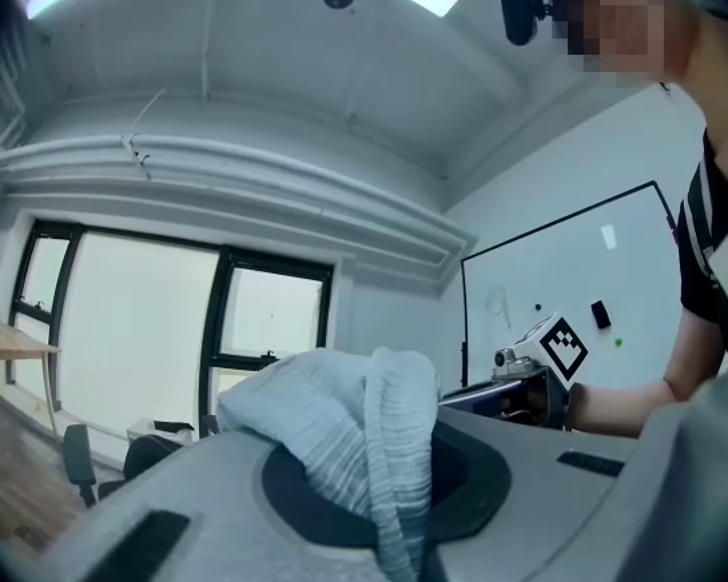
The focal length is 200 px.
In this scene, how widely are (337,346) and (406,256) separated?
3.376ft

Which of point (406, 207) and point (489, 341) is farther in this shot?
point (406, 207)

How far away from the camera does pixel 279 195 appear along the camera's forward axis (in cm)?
120.0

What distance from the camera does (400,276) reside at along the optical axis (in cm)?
176.6

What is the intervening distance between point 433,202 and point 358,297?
1.36 metres

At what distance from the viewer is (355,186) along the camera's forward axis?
1.13 meters

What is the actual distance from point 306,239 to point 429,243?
1037mm

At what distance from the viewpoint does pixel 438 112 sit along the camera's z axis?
1.59 meters

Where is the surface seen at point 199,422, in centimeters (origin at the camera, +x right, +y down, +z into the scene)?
(-120.4, 94.3, 107.8)

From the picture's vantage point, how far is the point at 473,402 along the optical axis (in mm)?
166

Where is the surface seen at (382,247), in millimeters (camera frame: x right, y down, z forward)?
(163, -383, 1749)

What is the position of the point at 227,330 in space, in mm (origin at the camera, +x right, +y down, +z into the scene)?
(-1057, 299, 1392)

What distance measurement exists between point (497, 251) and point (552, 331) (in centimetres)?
112.3

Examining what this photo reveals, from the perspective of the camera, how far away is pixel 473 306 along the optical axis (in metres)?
1.18

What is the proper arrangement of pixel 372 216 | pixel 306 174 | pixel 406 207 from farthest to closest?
pixel 372 216 > pixel 406 207 > pixel 306 174

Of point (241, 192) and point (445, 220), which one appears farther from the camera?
point (445, 220)

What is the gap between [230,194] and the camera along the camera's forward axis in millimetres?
1191

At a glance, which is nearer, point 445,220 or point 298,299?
point 445,220

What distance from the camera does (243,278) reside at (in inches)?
59.67

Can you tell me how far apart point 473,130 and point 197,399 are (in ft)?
11.71

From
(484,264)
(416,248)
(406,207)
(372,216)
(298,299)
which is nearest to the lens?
(484,264)

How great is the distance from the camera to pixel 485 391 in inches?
6.54

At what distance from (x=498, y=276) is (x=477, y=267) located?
0.18 metres
